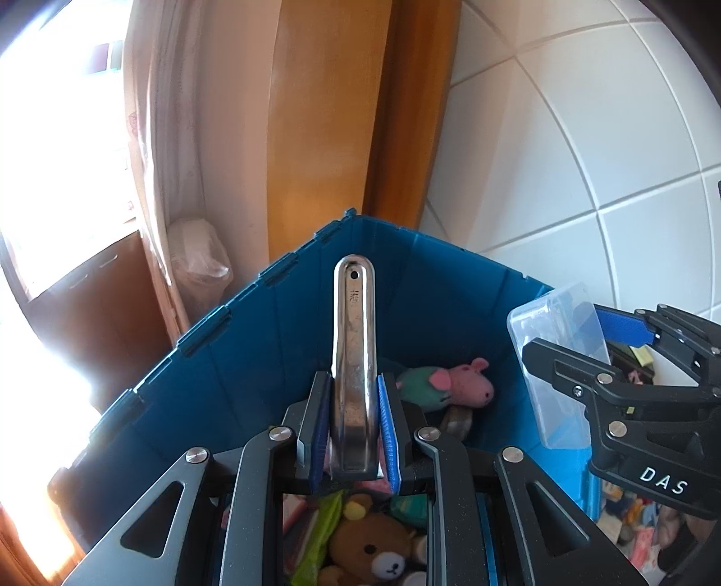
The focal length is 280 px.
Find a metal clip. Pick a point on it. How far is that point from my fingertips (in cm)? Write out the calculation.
Where the fingertips would meet: at (355, 381), depth ≈ 13.1 cm
Metal clip: at (354, 420), depth ≈ 10.8 cm
Forward = object depth − fingertip depth = 10.8 − 13.1 = -2.3 cm
Right of the fingertips ≈ 0.0 cm
Down from the fingertips ≈ 1.1 cm
Total distance = √(forward² + right² + down²) = √((-2.3)² + 0.0² + 1.1²) = 2.5 cm
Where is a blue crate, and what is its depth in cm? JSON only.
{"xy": [229, 381], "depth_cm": 26.2}
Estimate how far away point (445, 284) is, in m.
0.46
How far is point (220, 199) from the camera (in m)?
1.07
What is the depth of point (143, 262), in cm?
98.9
